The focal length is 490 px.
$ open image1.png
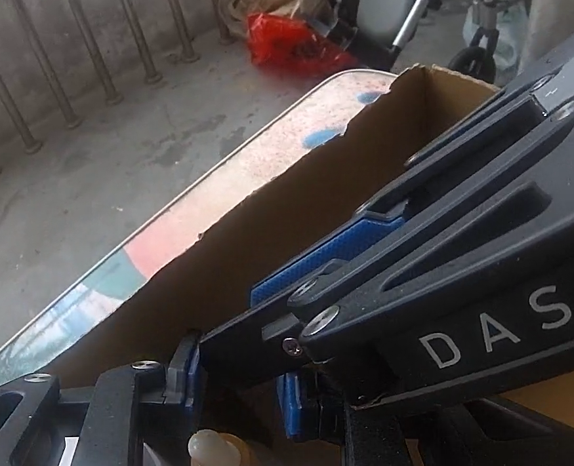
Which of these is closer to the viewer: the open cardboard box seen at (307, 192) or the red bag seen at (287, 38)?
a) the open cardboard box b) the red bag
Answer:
a)
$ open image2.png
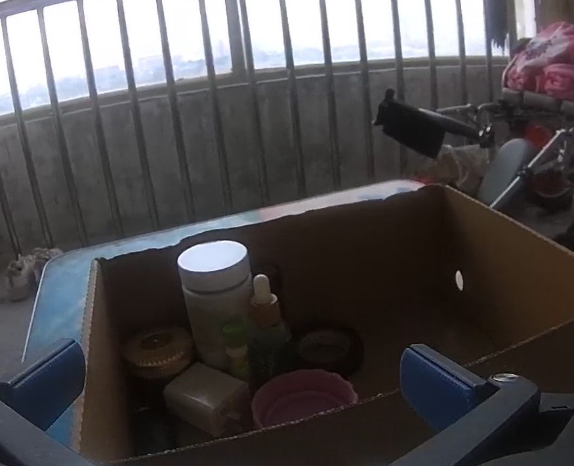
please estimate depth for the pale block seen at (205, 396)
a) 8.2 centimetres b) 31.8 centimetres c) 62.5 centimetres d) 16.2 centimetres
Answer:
b)
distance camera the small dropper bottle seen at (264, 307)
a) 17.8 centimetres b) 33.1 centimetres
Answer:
b)
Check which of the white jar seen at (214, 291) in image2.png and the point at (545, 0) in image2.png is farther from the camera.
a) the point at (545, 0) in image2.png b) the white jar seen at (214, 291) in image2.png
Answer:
a)
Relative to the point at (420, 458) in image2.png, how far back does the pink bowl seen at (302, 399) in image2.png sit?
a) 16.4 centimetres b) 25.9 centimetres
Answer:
b)
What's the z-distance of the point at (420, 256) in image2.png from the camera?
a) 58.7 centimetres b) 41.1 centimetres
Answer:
b)
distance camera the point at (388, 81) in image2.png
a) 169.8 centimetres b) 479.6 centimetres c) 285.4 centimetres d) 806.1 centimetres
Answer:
a)
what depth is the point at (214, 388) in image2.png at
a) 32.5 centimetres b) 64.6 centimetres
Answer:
a)
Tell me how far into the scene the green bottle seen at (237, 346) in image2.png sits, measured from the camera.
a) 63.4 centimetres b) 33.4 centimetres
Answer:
b)
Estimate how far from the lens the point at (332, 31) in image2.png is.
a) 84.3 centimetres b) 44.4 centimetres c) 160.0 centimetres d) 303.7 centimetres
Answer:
c)
